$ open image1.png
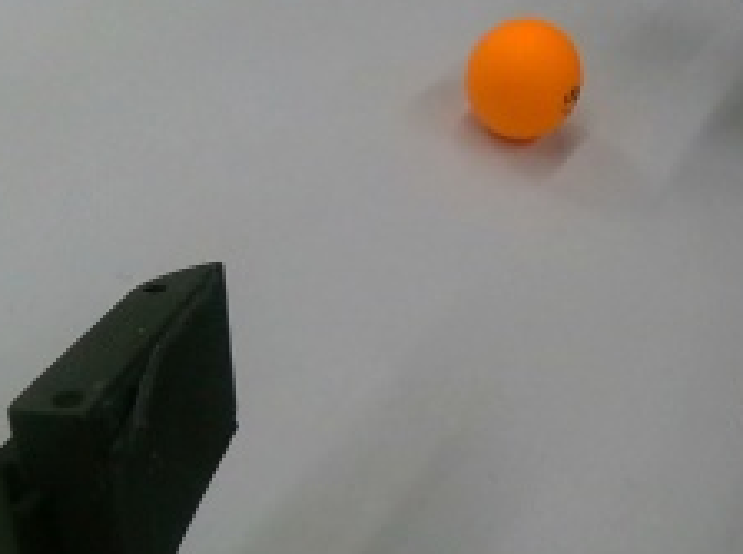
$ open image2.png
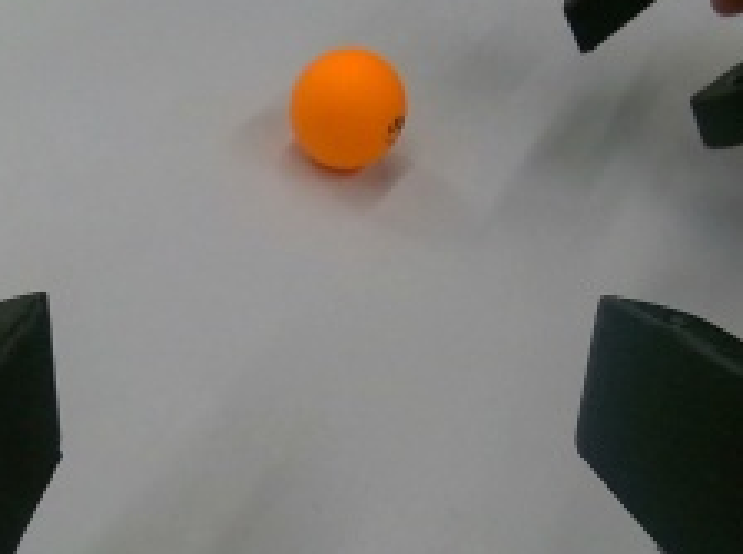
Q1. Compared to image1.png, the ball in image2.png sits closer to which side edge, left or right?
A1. left

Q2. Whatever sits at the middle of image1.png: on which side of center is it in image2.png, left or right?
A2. left

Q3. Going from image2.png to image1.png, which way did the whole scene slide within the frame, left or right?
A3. right

